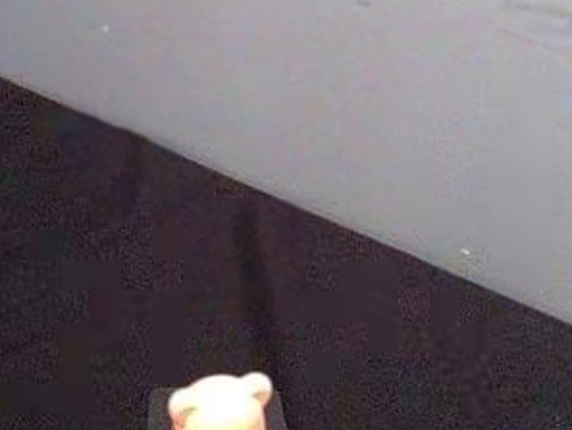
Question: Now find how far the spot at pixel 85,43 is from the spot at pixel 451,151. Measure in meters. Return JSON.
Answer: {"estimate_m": 0.30}

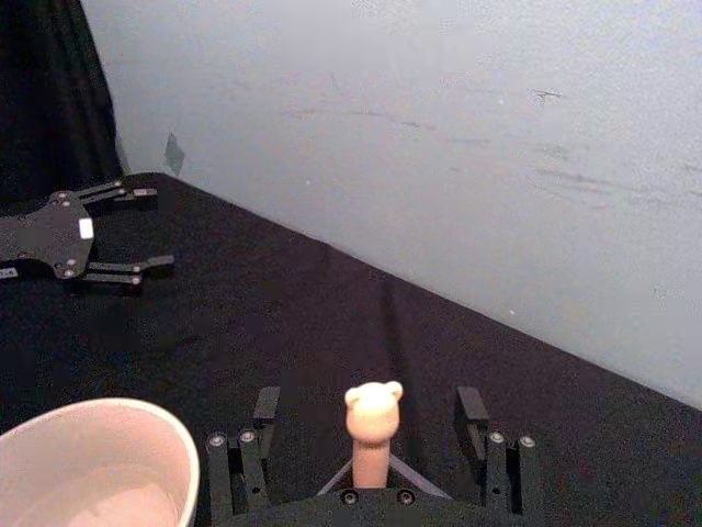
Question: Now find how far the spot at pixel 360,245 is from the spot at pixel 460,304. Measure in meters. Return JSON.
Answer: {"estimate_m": 0.15}

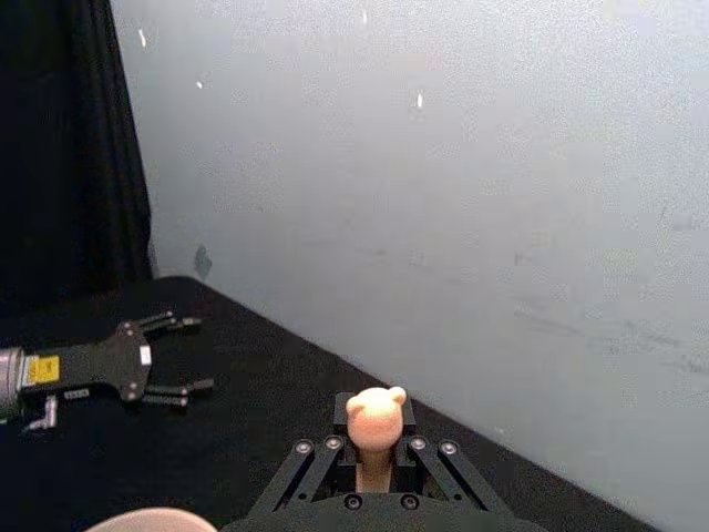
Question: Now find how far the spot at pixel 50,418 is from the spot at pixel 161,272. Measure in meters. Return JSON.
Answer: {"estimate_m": 0.72}

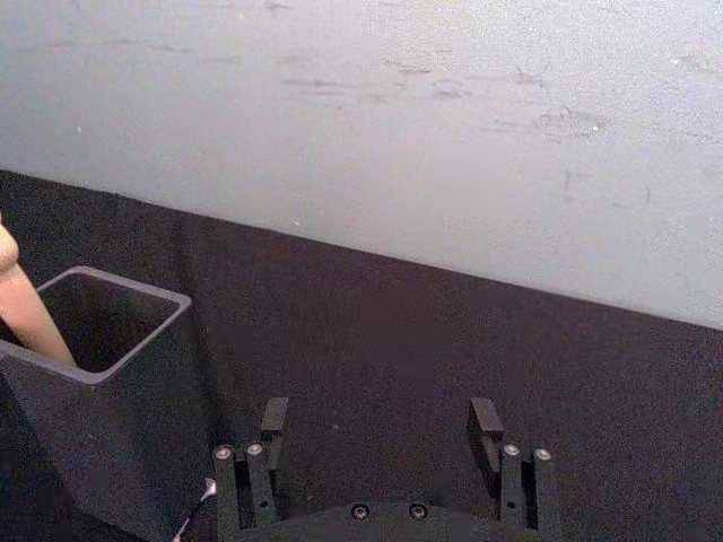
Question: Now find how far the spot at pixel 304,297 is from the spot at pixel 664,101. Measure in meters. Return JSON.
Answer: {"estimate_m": 0.32}

